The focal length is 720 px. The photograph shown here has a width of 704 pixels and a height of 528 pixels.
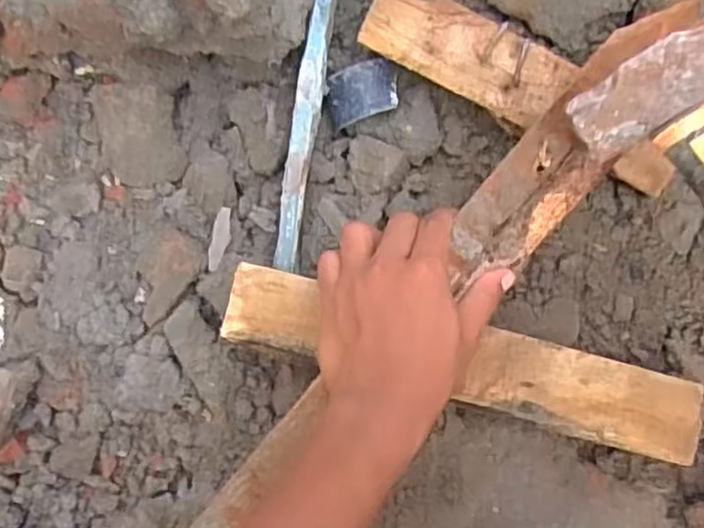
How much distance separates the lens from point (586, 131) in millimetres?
372

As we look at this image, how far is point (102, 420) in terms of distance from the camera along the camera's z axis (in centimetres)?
53.9

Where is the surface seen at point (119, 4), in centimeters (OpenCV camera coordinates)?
(-14.4, -16.2, 45.5)

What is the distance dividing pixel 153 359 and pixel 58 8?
24.3 cm

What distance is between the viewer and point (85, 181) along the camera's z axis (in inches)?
22.03

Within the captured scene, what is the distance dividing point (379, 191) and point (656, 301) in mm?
224

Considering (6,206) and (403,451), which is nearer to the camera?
(403,451)

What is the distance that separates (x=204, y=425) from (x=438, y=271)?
0.225 m

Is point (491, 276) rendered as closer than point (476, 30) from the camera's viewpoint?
Yes

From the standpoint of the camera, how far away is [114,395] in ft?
1.762

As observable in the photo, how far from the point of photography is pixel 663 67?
35.4 cm

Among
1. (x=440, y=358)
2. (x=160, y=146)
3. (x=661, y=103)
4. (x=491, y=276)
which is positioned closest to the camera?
(x=661, y=103)

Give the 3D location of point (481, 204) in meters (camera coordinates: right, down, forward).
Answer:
(0.082, -0.038, 0.449)

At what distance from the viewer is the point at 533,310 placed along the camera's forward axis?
0.535 meters

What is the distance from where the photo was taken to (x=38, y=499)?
21.69 inches

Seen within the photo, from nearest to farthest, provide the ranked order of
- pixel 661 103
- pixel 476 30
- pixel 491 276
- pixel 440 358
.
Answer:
1. pixel 661 103
2. pixel 440 358
3. pixel 491 276
4. pixel 476 30

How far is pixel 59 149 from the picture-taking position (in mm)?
564

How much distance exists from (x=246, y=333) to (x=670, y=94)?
0.293m

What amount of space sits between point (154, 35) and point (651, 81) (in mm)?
307

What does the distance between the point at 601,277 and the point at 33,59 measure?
0.448 meters

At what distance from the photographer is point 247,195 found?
560 mm

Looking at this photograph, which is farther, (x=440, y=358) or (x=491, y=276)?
(x=491, y=276)

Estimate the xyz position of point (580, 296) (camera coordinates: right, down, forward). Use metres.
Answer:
(0.173, 0.025, 0.534)
